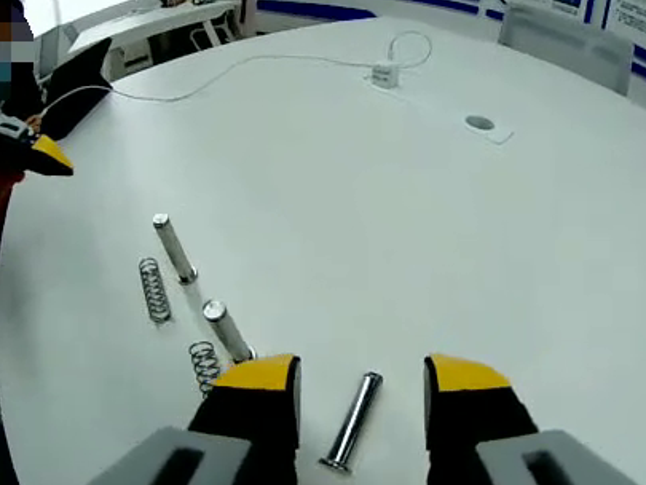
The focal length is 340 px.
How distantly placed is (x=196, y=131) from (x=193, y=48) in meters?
2.211

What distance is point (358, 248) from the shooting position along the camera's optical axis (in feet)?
0.825

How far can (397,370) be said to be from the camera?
18.4cm

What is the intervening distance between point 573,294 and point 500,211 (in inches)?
4.05

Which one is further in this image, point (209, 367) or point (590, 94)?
point (590, 94)

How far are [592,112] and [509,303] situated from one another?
0.523 metres

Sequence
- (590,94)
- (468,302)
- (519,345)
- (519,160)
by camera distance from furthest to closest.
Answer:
(590,94) → (519,160) → (468,302) → (519,345)

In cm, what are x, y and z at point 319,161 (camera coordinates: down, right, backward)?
(-8.1, -0.4, -33.2)

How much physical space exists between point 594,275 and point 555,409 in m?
0.128

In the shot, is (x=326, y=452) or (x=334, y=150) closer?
(x=326, y=452)

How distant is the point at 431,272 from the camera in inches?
9.12

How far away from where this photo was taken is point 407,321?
8.10 inches

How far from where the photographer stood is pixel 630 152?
34.7 cm

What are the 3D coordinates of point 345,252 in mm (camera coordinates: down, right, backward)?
(8, 16, -248)

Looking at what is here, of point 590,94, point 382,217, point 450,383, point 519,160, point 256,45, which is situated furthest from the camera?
point 256,45

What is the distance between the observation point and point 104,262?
247 millimetres

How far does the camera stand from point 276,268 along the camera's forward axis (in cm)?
24.1

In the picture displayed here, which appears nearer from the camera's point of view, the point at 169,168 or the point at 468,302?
the point at 468,302

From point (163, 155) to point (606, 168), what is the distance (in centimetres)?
56.2

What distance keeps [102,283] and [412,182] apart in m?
0.289

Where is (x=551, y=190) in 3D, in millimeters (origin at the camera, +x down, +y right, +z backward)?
(-48, 235, -289)

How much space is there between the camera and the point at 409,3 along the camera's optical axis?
1.984 m

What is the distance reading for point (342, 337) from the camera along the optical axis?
0.202m
